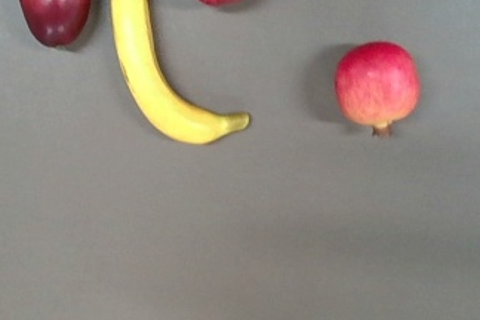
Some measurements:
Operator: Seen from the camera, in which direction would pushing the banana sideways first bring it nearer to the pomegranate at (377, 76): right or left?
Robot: right
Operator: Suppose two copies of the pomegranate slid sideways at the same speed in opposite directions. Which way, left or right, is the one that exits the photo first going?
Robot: right
